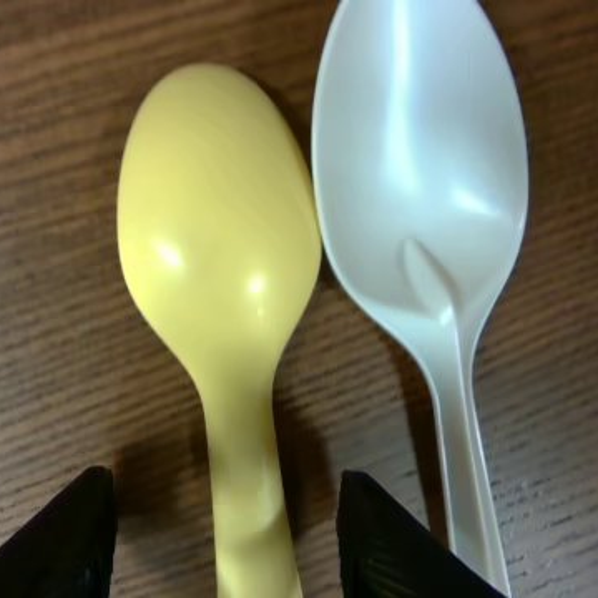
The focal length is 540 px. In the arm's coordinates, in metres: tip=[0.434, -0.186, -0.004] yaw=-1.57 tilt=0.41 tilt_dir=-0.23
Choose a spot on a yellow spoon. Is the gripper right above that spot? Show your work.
Yellow spoon: at (218, 231)
Spot straight below the gripper: (224, 494)
Error right in the image ≈ -0.002 m
Error up in the image ≈ 0.045 m
Image right, in the arm's axes = (cos(yaw), sin(yaw)) = (cos(-1.57), sin(-1.57)) = (0.001, -1.000)
Image up, in the arm's axes = (-sin(yaw), cos(yaw)) = (1.000, 0.001)
Move = error right × image right + error up × image up = -0.002 × (0.001, -1.000) + 0.045 × (1.000, 0.001) = (0.045, 0.002) m
New position = tip + move = (0.434, -0.186) + (0.045, 0.002) = (0.479, -0.184) m
Distance to move = √(0.045² + 0.002²) = 0.045 m
Lined up (within 0.02 m)? 0.045 ≥ 0.02, so no
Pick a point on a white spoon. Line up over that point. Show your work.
White spoon: at (417, 113)
Spot straight below the gripper: (224, 494)
Error right in the image ≈ 0.033 m
Error up in the image ≈ 0.066 m
Image right, in the arm's axes = (cos(yaw), sin(yaw)) = (cos(-1.57), sin(-1.57)) = (0.001, -1.000)
Image up, in the arm's axes = (-sin(yaw), cos(yaw)) = (1.000, 0.001)
Move = error right × image right + error up × image up = 0.033 × (0.001, -1.000) + 0.066 × (1.000, 0.001) = (0.066, -0.033) m
New position = tip + move = (0.434, -0.186) + (0.066, -0.033) = (0.500, -0.219) m
Distance to move = √(0.066² + (-0.033)²) = 0.074 m
Already lined up (within 0.02 m)? 0.074 ≥ 0.02, so no
